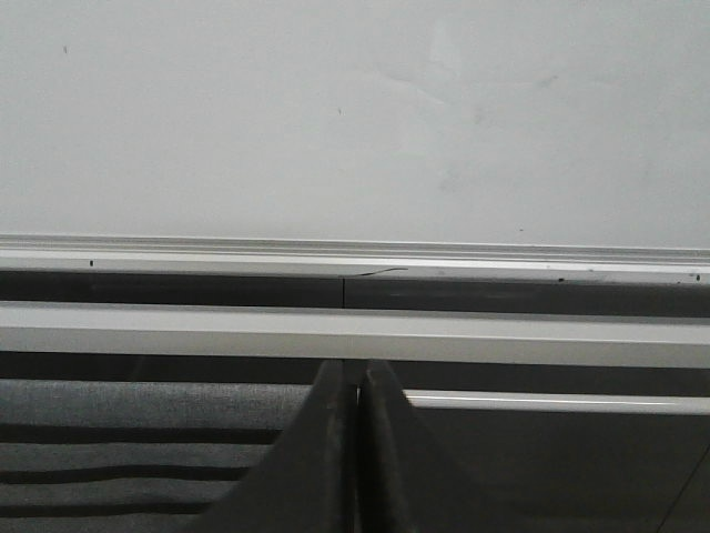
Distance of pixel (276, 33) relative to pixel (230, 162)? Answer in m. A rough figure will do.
approx. 0.05 meters
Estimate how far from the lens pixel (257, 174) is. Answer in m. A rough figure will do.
approx. 0.22 meters
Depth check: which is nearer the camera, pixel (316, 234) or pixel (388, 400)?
pixel (388, 400)
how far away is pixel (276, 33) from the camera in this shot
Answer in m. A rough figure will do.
approx. 0.19 meters
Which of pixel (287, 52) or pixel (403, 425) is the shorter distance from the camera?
pixel (403, 425)
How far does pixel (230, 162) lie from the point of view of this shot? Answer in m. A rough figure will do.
approx. 0.22 meters
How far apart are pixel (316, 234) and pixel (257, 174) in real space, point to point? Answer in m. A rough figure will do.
approx. 0.04 meters
